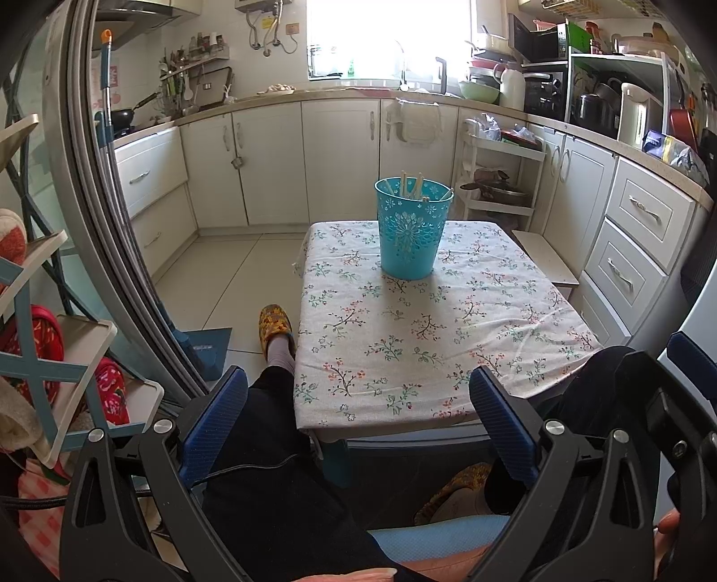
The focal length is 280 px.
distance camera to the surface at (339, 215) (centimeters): 143.7
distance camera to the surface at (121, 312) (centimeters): 36.7
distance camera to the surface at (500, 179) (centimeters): 110.2
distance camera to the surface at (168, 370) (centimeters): 49.4
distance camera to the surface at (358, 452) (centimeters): 62.7
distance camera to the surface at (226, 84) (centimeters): 126.9
